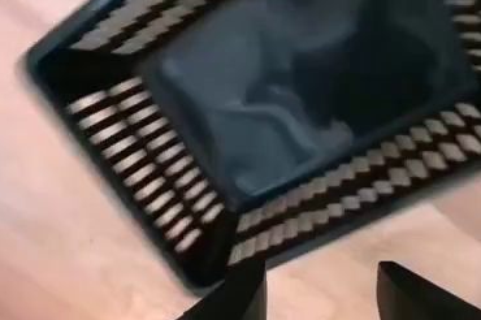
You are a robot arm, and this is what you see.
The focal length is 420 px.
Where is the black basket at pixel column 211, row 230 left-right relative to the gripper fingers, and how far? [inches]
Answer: 2.0 in to the left to line up with the black basket at pixel column 211, row 230.
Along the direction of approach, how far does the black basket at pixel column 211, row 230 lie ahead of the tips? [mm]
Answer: 101 mm from the fingertips.
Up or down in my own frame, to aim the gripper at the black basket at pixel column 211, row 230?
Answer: To aim directly at the black basket at pixel column 211, row 230, the end effector must shift, in its own frame, down.
